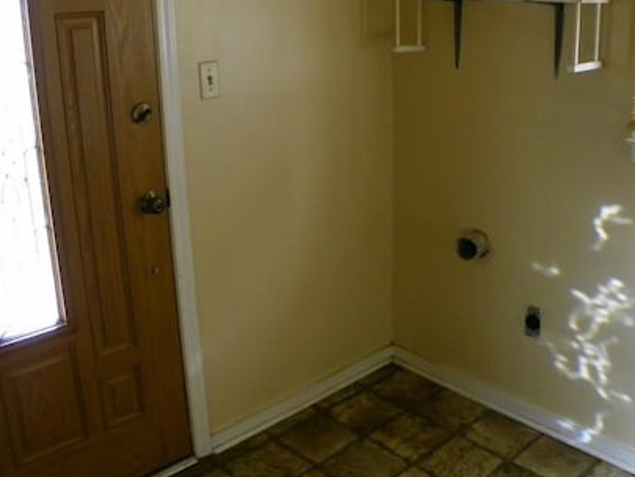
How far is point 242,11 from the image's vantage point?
240 cm

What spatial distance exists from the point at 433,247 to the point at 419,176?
271 millimetres

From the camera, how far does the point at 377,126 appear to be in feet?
9.48

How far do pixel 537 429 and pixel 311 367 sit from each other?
0.84 meters

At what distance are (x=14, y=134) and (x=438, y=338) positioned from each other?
1.70 metres

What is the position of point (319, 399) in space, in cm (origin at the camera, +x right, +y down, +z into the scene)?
(1, 59, 299)

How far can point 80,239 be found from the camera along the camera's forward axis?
7.33 ft

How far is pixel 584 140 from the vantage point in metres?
2.32

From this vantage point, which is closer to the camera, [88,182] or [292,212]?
[88,182]

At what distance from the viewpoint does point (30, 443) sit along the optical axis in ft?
7.58

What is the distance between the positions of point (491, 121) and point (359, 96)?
495mm

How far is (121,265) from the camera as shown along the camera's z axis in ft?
7.68

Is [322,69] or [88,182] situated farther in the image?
[322,69]

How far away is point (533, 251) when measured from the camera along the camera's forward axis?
258cm

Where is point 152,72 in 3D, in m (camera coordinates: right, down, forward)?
(-0.46, -0.47, 2.25)

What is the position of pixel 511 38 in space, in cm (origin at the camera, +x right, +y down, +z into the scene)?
(61, -63, 243)

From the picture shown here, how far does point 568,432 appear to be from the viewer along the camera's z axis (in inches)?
104

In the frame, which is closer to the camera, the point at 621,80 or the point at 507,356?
the point at 621,80

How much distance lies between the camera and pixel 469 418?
9.27 ft

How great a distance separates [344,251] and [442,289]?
398 millimetres

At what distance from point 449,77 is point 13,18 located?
4.51 feet
